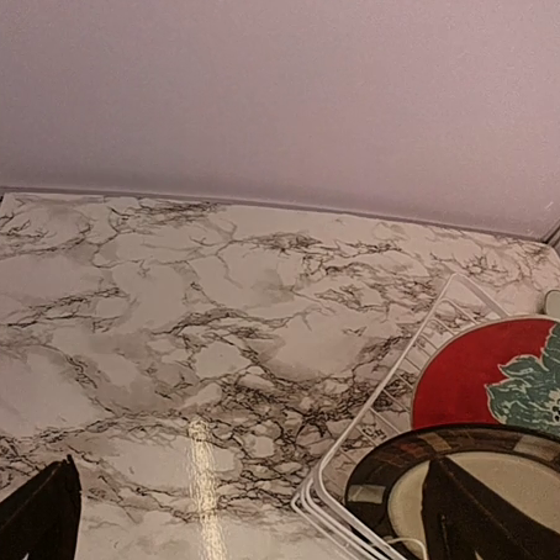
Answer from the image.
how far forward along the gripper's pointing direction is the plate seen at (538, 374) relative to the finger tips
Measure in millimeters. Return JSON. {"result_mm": 169}
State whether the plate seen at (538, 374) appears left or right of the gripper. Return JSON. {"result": "right"}
